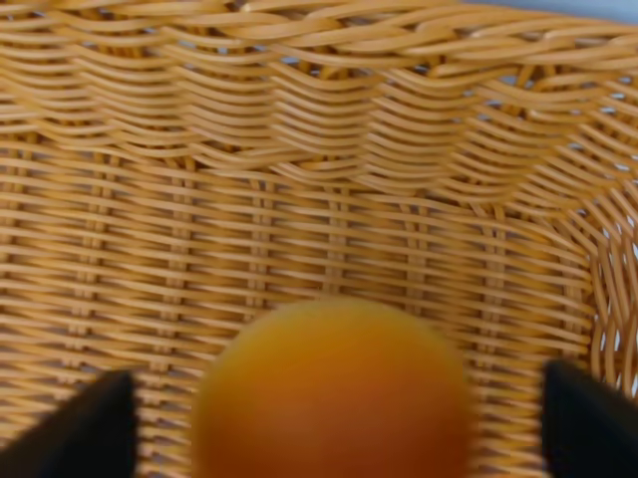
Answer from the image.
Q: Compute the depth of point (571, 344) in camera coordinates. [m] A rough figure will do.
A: ~0.18 m
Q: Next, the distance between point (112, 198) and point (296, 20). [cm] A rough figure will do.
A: ~8 cm
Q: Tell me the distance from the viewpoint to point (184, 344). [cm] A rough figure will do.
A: ~18 cm
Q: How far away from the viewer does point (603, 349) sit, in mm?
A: ~180 mm
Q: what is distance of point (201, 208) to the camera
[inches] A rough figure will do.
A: ~7 in
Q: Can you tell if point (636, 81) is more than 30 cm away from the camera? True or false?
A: False
